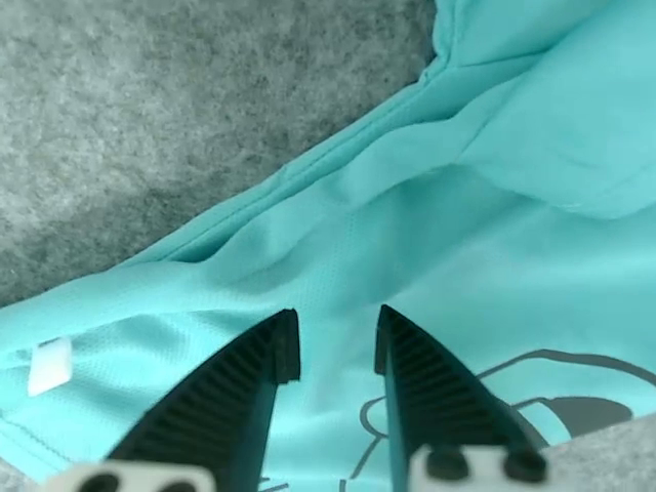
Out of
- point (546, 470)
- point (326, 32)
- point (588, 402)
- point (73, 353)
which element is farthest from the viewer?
point (588, 402)

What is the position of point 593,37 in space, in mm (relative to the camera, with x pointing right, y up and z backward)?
(60, 47, -104)

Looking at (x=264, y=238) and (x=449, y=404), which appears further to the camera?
(x=264, y=238)

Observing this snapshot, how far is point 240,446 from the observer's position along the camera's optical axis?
84 mm

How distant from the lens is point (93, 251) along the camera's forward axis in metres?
0.140

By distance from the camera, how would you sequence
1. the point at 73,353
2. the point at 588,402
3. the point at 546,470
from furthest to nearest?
the point at 588,402 → the point at 73,353 → the point at 546,470

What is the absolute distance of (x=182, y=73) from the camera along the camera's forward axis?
116 millimetres

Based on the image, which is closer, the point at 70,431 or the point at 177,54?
the point at 177,54

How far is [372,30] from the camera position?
114 millimetres

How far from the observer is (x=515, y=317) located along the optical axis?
0.143 meters

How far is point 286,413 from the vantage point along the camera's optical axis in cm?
15.7

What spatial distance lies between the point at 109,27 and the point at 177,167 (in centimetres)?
3.7

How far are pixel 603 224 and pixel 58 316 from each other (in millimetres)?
151

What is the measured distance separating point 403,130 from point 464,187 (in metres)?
0.026

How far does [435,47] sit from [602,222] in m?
0.069

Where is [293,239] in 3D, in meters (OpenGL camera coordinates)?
(-0.009, 0.002, -0.127)

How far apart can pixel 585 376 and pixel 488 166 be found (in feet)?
0.266

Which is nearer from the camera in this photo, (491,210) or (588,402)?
(491,210)

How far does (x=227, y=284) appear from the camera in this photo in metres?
0.128

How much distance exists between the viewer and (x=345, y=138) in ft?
0.402

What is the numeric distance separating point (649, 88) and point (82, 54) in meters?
0.136

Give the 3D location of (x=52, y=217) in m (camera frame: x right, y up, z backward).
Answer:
(-0.079, 0.009, -0.134)

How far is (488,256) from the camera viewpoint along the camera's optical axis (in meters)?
0.134
